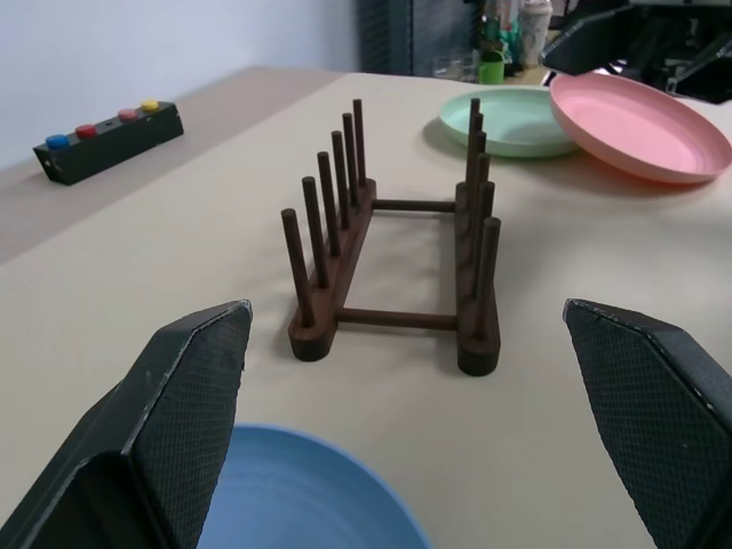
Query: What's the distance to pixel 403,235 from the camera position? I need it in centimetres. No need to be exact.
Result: 39 centimetres
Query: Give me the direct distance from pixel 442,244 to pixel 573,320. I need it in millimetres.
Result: 283 millimetres
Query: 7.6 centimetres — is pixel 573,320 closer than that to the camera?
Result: No
